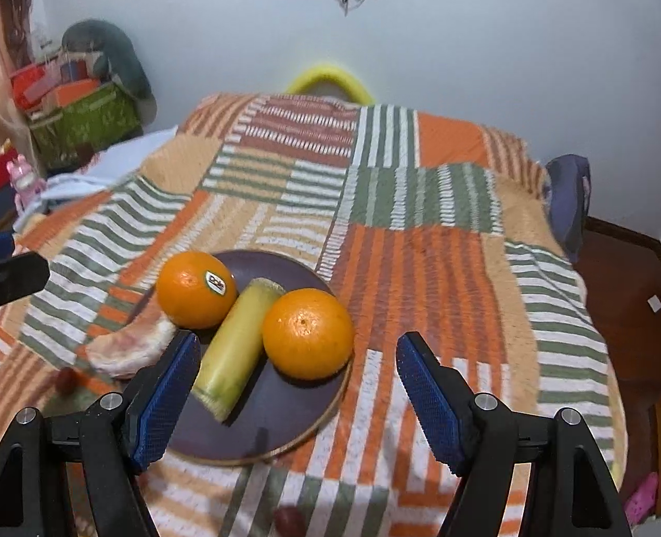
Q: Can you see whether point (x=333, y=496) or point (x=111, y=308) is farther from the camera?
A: point (x=111, y=308)
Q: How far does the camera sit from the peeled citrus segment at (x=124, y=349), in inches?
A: 8.3 inches
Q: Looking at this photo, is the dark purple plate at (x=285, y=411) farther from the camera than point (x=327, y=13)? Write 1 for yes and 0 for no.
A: 0
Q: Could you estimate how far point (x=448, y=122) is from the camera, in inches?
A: 19.3 inches
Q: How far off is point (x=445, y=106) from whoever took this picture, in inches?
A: 44.1 inches
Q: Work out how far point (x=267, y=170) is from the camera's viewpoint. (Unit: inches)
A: 17.5 inches
